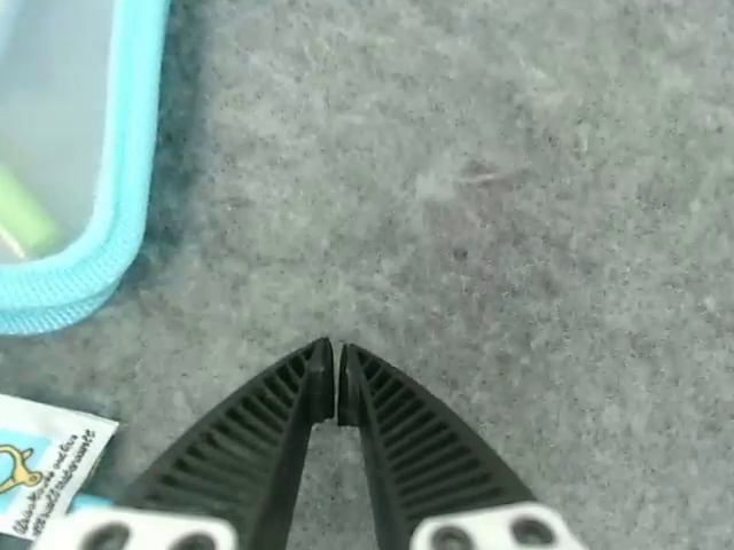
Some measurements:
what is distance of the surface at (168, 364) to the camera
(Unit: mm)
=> about 138 mm
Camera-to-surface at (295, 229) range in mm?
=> about 151 mm
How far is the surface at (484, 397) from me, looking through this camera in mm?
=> about 152 mm
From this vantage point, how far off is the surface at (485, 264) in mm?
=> about 160 mm
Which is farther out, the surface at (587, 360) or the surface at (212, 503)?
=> the surface at (587, 360)
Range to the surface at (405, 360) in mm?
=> about 150 mm
